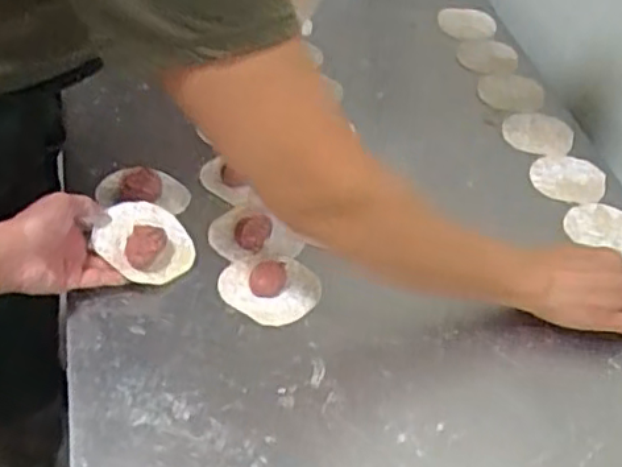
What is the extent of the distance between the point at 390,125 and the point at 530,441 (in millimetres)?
424

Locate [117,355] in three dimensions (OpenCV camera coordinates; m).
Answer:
(-0.158, 0.100, 0.634)

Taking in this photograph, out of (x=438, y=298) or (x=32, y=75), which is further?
(x=438, y=298)

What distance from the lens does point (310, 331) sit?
0.670 metres

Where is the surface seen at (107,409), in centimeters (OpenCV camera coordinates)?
(-15.9, 13.7, 60.2)

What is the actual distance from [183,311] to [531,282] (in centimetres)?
29.9

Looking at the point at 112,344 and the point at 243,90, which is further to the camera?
the point at 112,344

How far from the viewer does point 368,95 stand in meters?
0.931

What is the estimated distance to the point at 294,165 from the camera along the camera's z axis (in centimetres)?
52.6

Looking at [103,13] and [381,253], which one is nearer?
[103,13]

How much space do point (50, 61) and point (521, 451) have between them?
462 millimetres

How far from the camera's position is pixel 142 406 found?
0.606 metres

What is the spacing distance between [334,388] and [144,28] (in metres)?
0.322

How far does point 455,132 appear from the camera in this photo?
2.978 feet

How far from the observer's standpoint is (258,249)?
0.732 meters

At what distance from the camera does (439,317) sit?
69.8cm

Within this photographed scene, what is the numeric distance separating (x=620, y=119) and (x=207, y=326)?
0.568 m

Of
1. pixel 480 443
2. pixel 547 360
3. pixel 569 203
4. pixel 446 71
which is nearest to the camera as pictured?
pixel 480 443

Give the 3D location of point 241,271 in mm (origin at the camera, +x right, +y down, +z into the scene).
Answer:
(-64, 34, 708)

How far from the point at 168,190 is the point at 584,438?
0.451m

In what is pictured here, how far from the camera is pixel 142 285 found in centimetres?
67.6

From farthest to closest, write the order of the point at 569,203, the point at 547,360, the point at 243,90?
the point at 569,203 → the point at 547,360 → the point at 243,90

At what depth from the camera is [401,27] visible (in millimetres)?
1036
